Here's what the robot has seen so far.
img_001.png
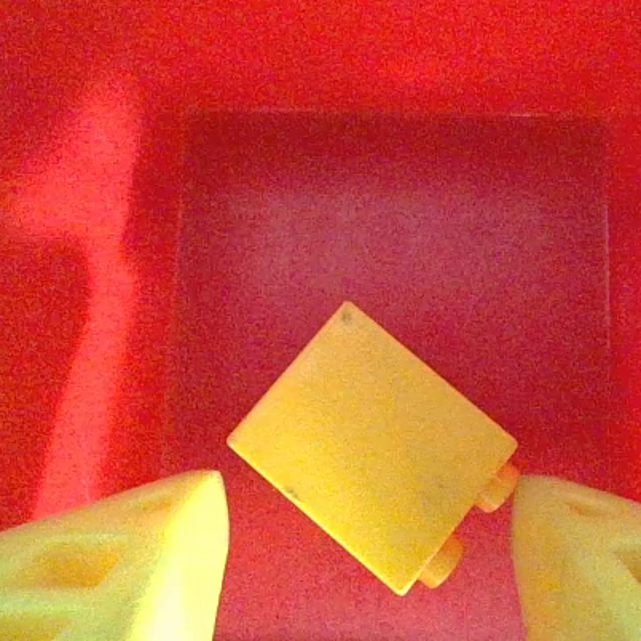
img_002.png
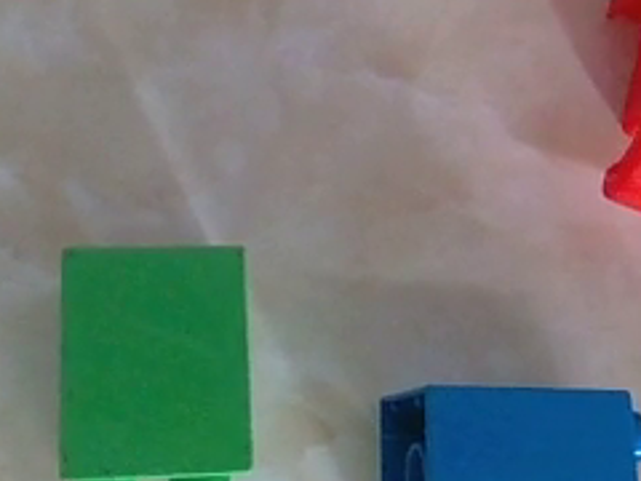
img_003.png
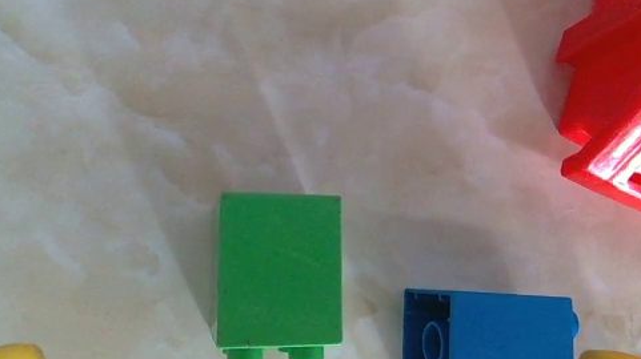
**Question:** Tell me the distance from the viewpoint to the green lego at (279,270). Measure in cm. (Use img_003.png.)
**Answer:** 13.1 centimeters

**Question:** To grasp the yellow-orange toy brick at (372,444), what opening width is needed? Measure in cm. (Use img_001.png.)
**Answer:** 3.8 centimeters

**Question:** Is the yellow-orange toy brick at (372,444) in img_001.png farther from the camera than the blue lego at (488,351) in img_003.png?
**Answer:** no

